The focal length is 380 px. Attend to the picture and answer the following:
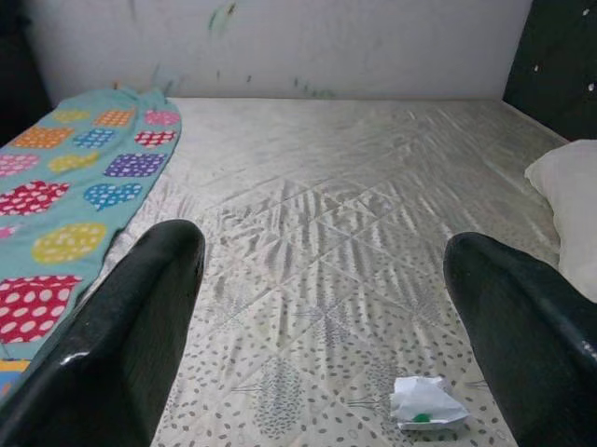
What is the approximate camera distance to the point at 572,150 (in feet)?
2.89

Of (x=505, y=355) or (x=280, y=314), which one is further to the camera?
(x=280, y=314)

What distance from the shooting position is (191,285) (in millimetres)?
94

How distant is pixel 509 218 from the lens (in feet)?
2.66

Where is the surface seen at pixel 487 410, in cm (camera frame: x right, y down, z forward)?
(22.2, 22.2, 45.2)

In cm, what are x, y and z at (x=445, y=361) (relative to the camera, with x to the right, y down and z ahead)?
(19.2, 18.3, 50.5)

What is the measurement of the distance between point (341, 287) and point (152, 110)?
3.173 ft

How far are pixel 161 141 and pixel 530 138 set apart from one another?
1.12 m

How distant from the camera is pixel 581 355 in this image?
58mm

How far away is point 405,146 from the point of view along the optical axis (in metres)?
1.10

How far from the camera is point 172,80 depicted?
1.41m

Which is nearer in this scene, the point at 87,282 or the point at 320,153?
the point at 87,282

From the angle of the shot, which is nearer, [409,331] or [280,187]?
[409,331]

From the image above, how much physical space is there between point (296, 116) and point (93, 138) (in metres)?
0.62

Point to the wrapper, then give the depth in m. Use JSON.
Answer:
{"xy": [425, 402], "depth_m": 0.420}

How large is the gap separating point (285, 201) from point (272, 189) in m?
0.06

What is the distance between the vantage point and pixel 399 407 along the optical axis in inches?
16.79

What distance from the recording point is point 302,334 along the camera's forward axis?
535 millimetres
